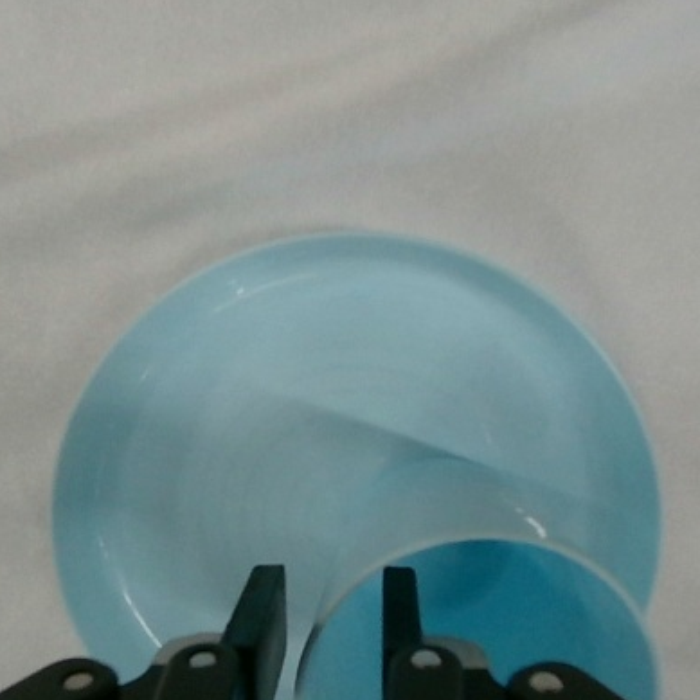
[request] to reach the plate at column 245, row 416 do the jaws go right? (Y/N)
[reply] N
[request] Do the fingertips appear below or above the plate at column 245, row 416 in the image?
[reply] below
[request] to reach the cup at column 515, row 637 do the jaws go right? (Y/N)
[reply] Y
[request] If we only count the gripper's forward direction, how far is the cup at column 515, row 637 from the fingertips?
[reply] 0.036m
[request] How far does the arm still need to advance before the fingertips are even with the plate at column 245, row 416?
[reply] 0.055m
